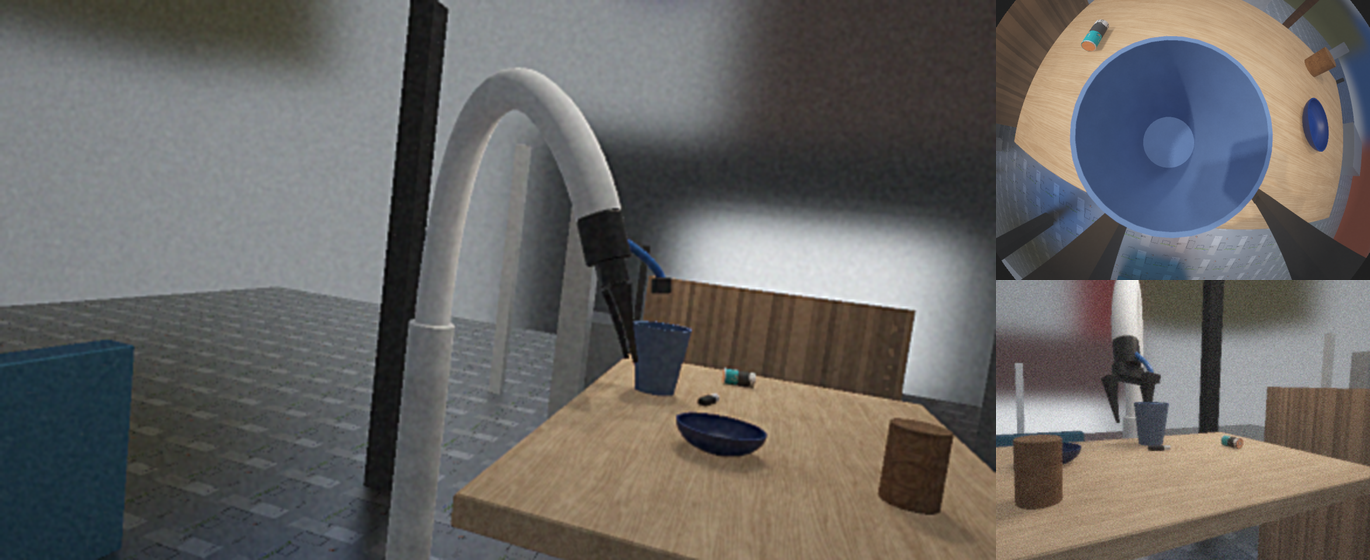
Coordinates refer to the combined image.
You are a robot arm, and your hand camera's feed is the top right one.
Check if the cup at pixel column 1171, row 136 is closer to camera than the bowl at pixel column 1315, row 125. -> Yes.
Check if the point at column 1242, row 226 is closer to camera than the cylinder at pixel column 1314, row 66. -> Yes.
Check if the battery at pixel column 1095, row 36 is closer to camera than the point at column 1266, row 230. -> Yes.
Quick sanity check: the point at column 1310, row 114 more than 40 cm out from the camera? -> No.
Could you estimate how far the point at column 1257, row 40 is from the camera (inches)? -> 7.2 in.
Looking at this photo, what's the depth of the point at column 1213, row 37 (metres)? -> 0.167 m.
